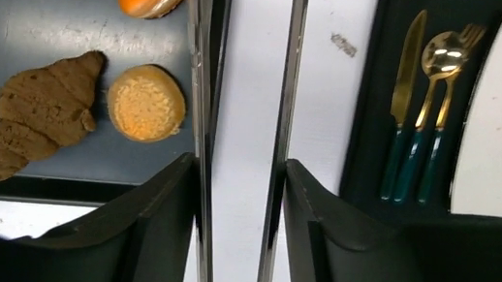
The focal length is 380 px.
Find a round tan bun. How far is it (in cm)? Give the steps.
Location: (144, 97)
Edge pixels: (133, 67), (157, 140)
Size in pixels = sqrt((157 - 133)^2 + (140 - 67)^2) = 77 px
True size: about 6.5 cm
Distance = focal length * true size / size in pixels = 380 * 6.5 / 77 = 32.1 cm
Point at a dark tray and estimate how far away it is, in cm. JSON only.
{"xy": [17, 24], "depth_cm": 32.7}
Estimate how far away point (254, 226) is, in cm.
39.7
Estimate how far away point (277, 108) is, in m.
0.374
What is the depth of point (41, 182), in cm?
35.4
